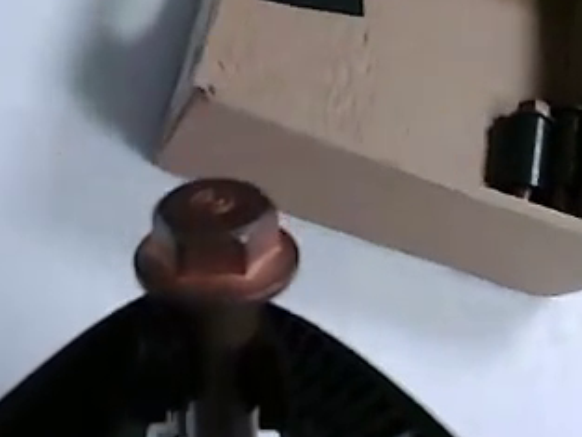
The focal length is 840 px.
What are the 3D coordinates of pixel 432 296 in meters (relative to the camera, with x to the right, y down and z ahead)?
(0.059, 0.032, 0.352)

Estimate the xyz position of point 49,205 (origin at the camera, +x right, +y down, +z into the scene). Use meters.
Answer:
(-0.088, -0.005, 0.304)

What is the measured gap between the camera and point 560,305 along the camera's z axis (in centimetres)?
37.7

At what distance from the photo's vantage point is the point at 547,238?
31.8cm

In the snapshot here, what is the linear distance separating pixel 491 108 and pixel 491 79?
0.057 feet

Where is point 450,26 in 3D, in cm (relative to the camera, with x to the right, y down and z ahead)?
(7.9, -9.5, 41.6)

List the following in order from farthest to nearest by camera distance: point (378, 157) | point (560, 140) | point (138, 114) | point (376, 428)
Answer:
point (560, 140) → point (138, 114) → point (378, 157) → point (376, 428)

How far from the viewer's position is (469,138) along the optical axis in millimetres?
393

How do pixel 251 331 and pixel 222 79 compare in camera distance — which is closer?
pixel 251 331

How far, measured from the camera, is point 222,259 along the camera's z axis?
110 millimetres

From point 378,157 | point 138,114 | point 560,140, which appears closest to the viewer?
point 378,157

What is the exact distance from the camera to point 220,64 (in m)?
0.36

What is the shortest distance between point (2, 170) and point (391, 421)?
0.24 metres

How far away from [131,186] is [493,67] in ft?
0.65

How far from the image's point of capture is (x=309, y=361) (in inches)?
4.50

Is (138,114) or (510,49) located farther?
(510,49)

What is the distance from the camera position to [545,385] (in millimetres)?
358

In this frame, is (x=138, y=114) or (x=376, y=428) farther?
(x=138, y=114)

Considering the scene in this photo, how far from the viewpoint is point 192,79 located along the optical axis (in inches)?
11.01

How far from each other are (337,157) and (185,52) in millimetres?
101

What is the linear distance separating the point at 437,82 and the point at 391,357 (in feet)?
0.46

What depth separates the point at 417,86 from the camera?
393 mm

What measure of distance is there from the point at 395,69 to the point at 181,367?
0.974 ft
